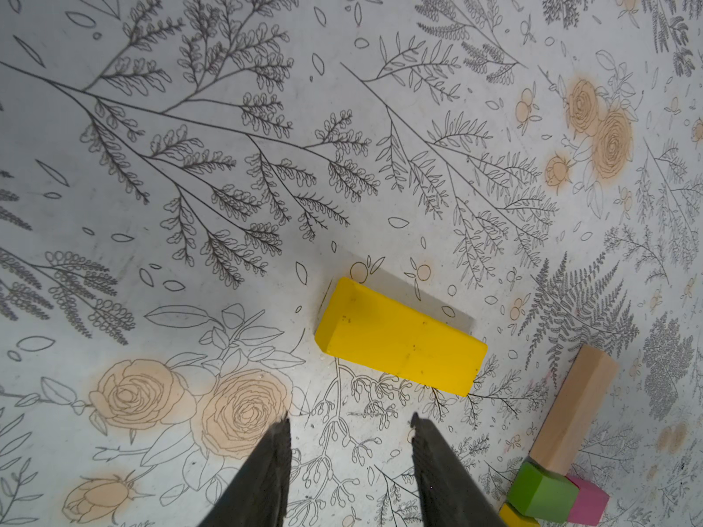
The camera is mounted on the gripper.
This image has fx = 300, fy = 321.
In this image, the depth of the spot at pixel [540, 137] is roughly 168 millimeters.
The distance between the lens and the spot at pixel [107, 77] is 88 millimeters.
The z-distance from the camera to the spot at pixel [603, 376] is 216 millimeters.
The estimated depth of the spot at pixel [79, 120] from the camera is 87 millimeters.
Looking at the spot at pixel [54, 55] and the spot at pixel [574, 325], the camera sits closer to the spot at pixel [54, 55].
The camera sees the spot at pixel [508, 392] at a depth of 197 millimeters.
